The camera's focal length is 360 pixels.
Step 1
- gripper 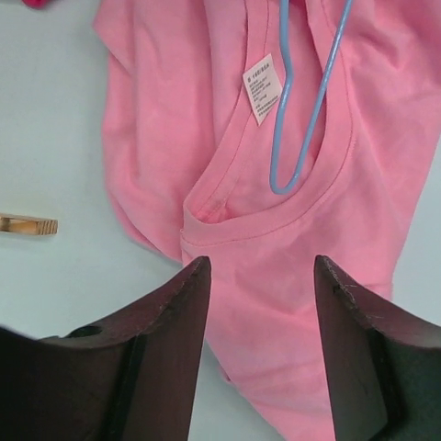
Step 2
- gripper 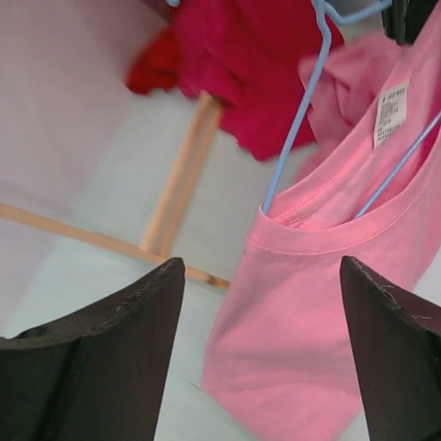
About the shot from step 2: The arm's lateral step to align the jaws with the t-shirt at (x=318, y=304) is 0.04m right.
